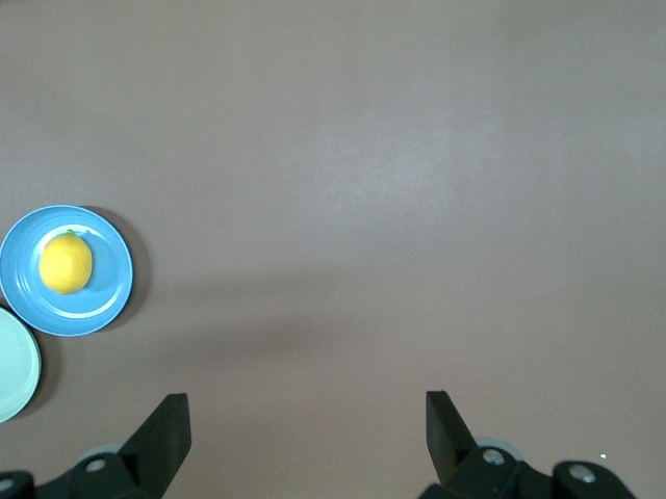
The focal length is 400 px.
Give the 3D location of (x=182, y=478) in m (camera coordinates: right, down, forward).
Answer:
(-0.252, 0.375, 0.657)

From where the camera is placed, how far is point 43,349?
637mm

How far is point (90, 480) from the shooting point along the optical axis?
0.10 m

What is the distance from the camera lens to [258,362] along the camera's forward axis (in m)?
0.64

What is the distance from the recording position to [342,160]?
1.996ft

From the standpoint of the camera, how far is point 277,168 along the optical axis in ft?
2.00

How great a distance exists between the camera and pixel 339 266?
0.62m

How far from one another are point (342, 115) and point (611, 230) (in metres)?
0.45

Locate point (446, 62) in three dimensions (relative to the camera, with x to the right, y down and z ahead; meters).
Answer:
(0.165, -0.280, 0.594)

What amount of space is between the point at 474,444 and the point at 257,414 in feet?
1.95

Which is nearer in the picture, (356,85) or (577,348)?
(356,85)

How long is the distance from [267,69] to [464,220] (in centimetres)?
37.4

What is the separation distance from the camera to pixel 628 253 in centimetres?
62.1

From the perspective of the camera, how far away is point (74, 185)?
0.61m

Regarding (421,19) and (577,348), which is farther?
(577,348)

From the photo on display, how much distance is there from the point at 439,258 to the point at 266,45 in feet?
1.35

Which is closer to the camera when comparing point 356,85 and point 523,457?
point 356,85
